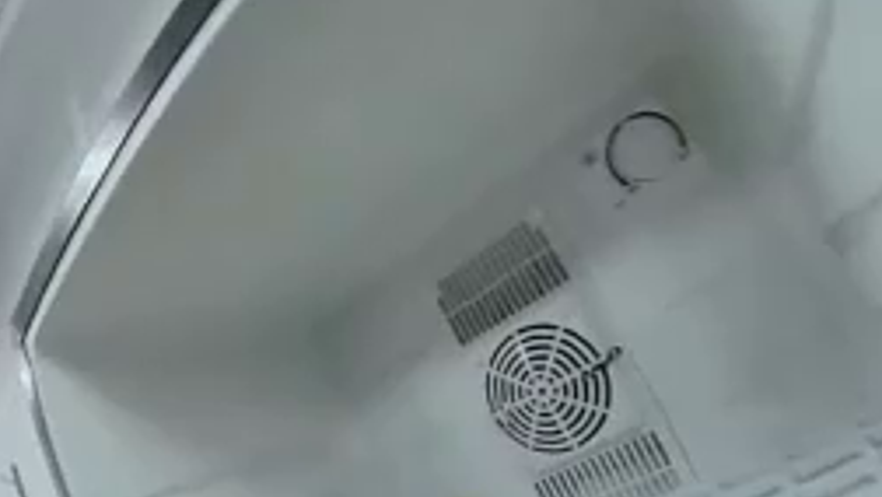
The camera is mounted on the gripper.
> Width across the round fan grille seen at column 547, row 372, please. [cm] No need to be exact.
8
